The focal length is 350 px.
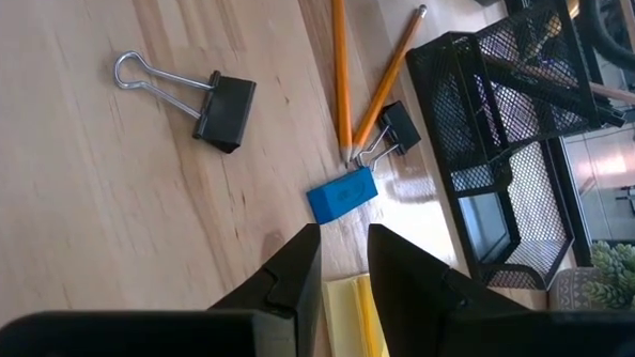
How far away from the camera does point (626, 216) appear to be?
312.3cm

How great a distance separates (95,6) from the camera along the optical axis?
13.4 cm

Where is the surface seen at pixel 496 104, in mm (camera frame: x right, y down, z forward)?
(143, -60, 277)

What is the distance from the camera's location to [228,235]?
0.507 feet

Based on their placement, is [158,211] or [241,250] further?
[241,250]

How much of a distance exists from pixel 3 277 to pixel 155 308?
0.154 feet

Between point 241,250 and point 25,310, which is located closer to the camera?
point 25,310

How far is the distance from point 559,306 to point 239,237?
0.39 meters

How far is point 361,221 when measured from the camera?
0.21 metres

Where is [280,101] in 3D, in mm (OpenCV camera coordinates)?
(-20, -42, 187)

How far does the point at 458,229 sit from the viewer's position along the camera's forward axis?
0.29m

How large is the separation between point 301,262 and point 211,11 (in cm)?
14.3

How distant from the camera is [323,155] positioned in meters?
0.20

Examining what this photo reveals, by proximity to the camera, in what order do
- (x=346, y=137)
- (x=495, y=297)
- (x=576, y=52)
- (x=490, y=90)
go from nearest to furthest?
1. (x=495, y=297)
2. (x=346, y=137)
3. (x=576, y=52)
4. (x=490, y=90)

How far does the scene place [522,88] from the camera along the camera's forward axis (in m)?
0.27

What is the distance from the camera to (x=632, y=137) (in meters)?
3.26

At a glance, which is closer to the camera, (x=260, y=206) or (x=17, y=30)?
(x=17, y=30)

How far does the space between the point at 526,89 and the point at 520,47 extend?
32 mm

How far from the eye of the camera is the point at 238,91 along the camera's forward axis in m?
0.16

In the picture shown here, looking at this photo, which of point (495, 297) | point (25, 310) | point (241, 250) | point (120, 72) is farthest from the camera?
point (241, 250)

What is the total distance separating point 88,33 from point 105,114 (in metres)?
0.03

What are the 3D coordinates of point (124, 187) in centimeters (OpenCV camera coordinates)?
(-7.3, 0.3, 13.0)

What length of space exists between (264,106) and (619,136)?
431.0cm
